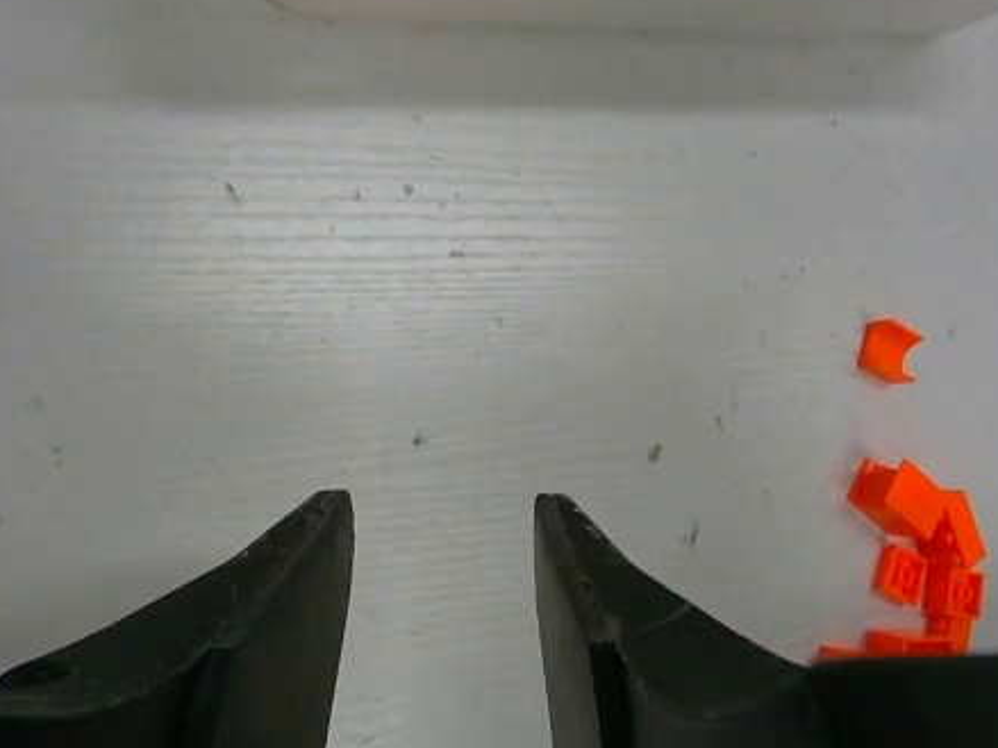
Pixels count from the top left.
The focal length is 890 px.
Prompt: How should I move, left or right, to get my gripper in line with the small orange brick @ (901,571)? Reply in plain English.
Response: Going by the photo, right.

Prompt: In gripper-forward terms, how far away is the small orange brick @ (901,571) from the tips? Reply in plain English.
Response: Around 5.7cm forward.

